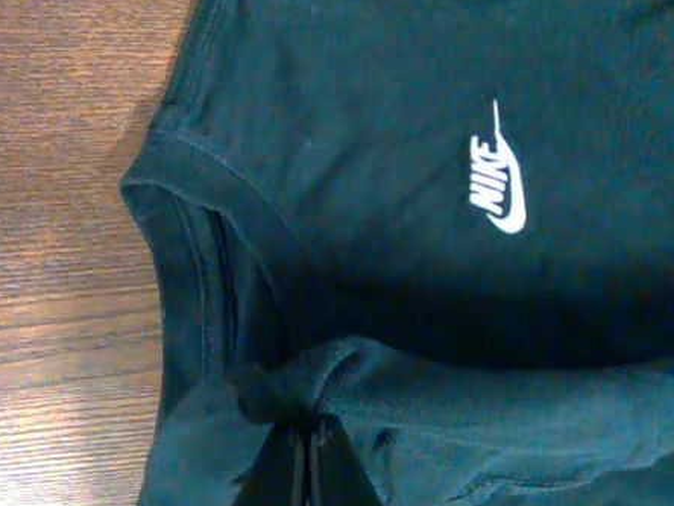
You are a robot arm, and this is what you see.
In three-dimensional space, how far apart are point (481, 379) and point (161, 421)? (in millimetres) Format: JSON
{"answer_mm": 117}
Depth-wise, point (161, 421) or point (456, 122): which comes first? Format: JSON
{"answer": "point (161, 421)"}
I want to know how far point (445, 129) is from the camera. (in millimetres) Format: JSON
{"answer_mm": 197}
